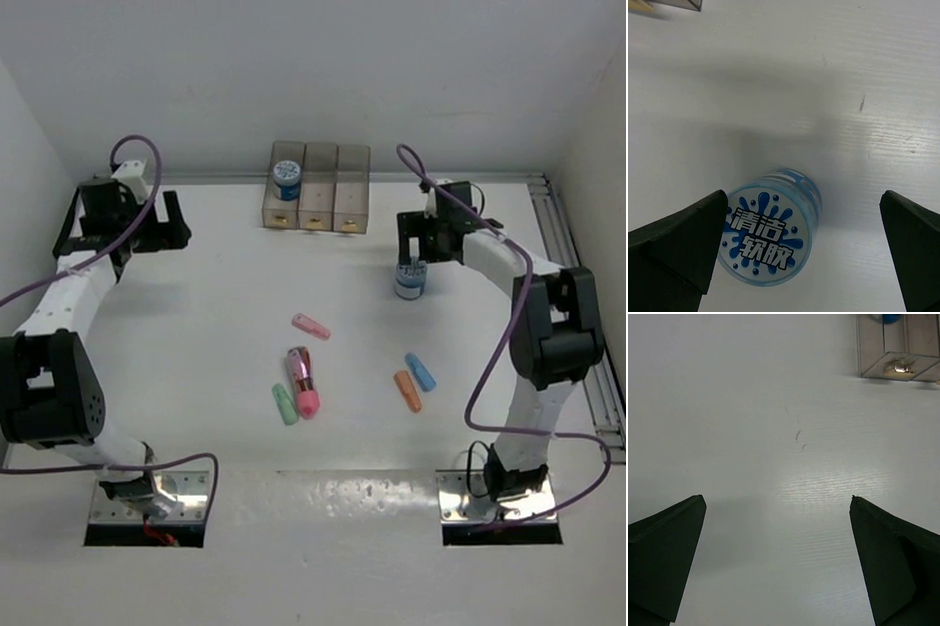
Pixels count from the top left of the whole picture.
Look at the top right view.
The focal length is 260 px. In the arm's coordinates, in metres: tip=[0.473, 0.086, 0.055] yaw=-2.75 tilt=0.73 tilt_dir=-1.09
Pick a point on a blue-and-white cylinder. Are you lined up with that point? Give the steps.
Blue-and-white cylinder: at (766, 242)
Going straight down, the gripper lands at: (803, 194)
Error right in the image ≈ -0.022 m
Error up in the image ≈ -0.028 m
Image right, in the arm's axes = (cos(yaw), sin(yaw)) = (cos(-2.75), sin(-2.75)) = (-0.924, -0.382)
Image up, in the arm's axes = (-sin(yaw), cos(yaw)) = (0.382, -0.924)
Move = error right × image right + error up × image up = -0.022 × (-0.924, -0.382) + (-0.028) × (0.382, -0.924) = (0.010, 0.034) m
New position = tip + move = (0.473, 0.086) + (0.010, 0.034) = (0.483, 0.120) m
Distance to move = √(0.010² + 0.034²) = 0.035 m
Lined up (within 0.02 m)? 0.035 ≥ 0.02, so no
